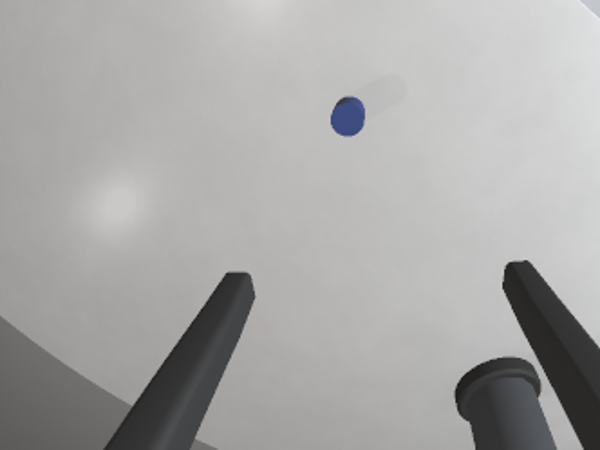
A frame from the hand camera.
Of the spot at (431,346) and the cylinder at (347,116), the shallower in depth is the cylinder at (347,116).
Measured from the camera, the spot at (315,445) is 46 centimetres away.
Of the spot at (346,221) and the spot at (138,317), nearest the camera position is the spot at (346,221).
Measured from the camera, the spot at (87,158) is 34 centimetres away.
The range from the camera to the spot at (156,174) is 33 centimetres.
The z-distance from the camera to the spot at (35,407) is 189 centimetres.
